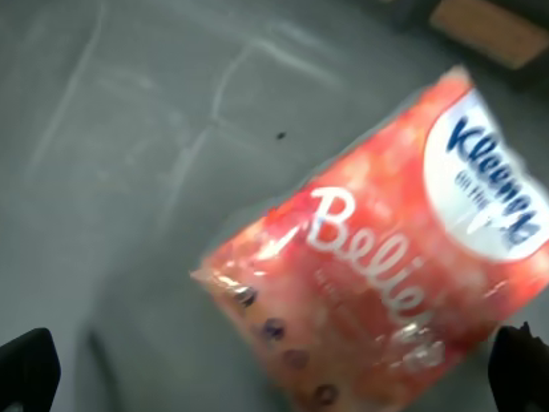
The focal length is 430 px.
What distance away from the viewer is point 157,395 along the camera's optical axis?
0.374ft

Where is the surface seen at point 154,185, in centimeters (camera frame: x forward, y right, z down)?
(11.5, -3.2, -0.6)

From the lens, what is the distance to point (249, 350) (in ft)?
0.380

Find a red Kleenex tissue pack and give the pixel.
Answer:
(383, 258)

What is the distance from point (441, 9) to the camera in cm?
9.9

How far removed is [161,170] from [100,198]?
18 millimetres

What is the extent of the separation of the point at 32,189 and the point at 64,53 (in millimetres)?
37

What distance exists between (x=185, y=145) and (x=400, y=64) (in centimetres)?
6.2

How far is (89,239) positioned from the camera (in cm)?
11.4

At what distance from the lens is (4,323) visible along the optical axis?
112mm

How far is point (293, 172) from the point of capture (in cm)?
11.7

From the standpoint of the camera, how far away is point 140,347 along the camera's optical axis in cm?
11.4

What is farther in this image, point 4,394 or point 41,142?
point 41,142

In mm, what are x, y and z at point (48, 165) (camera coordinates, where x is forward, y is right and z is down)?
(113, -60, -11)

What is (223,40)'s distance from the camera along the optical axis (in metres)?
0.117

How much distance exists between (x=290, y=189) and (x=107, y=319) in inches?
2.34
